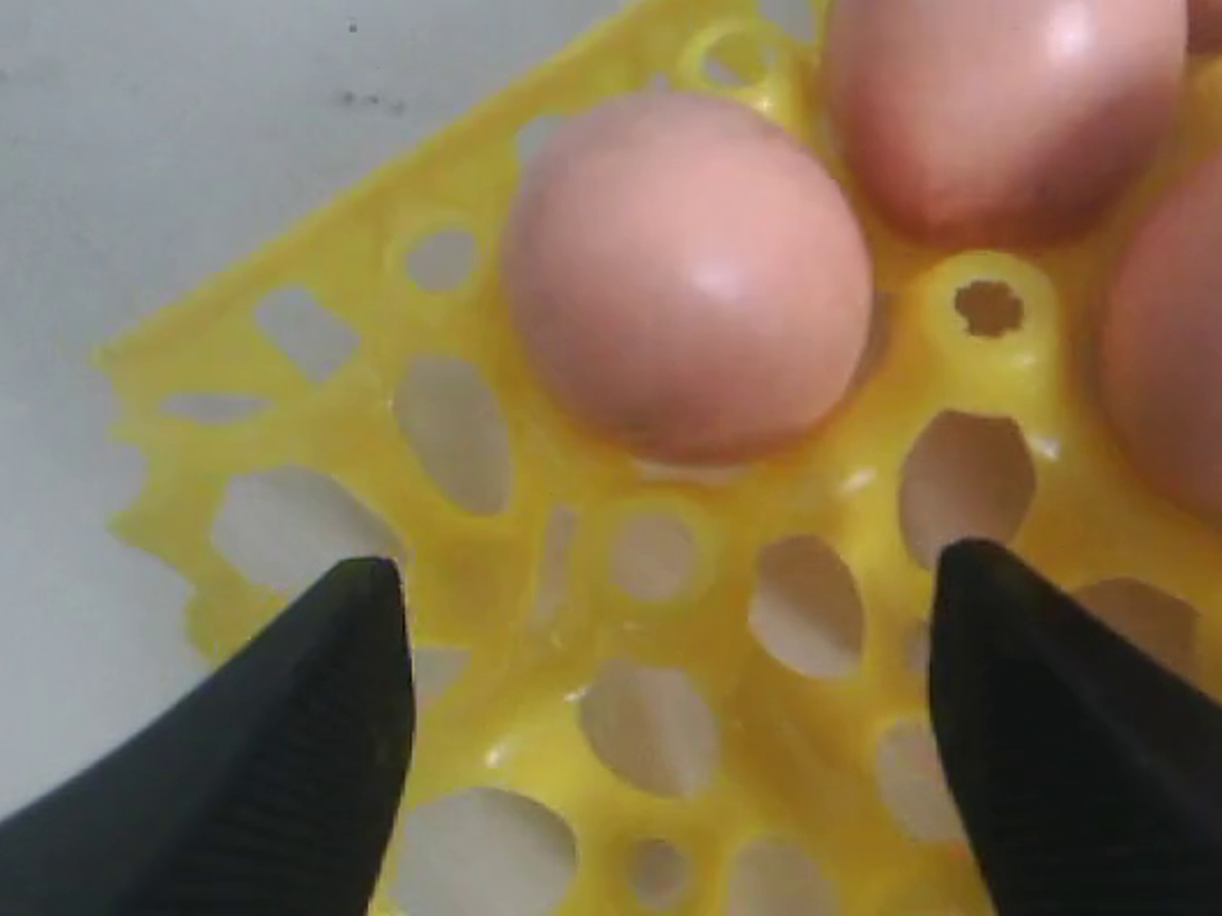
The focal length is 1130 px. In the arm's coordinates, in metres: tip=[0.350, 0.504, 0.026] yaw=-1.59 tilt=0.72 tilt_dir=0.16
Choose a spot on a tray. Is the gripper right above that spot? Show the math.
Tray: pixel (611, 735)
Going straight down, the gripper lands at: (707, 662)
Error right in the image ≈ -0.013 m
Error up in the image ≈ -0.010 m
Image right, in the arm's axes = (cos(yaw), sin(yaw)) = (cos(-1.59), sin(-1.59)) = (-0.019, -1.000)
Image up, in the arm's axes = (-sin(yaw), cos(yaw)) = (1.000, -0.019)
Move = error right * image right + error up * image up = -0.013 * (-0.019, -1.000) + (-0.010) * (1.000, -0.019) = (-0.010, 0.013) m
Goal = tip + move = (0.350, 0.504) + (-0.010, 0.013) = (0.340, 0.517) m
Distance to move = sqrt((-0.010)^2 + 0.013^2) = 0.016 m
Lined up (within 0.02 m)? 0.016 < 0.02, so yes
